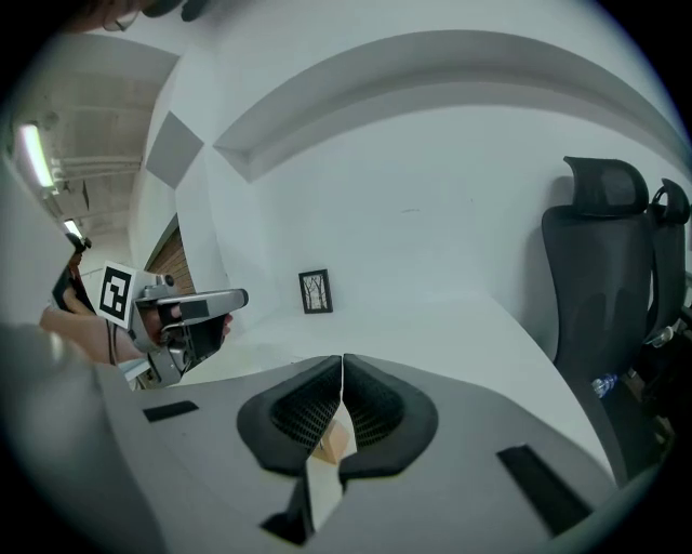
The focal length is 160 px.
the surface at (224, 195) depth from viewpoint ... 49.3 centimetres.
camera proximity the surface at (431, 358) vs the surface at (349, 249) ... The surface at (431, 358).
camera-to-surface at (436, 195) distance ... 39.0 centimetres.
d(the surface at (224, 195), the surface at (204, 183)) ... 8.5 centimetres.
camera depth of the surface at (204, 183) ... 42.7 centimetres.
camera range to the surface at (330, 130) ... 43.1 centimetres.
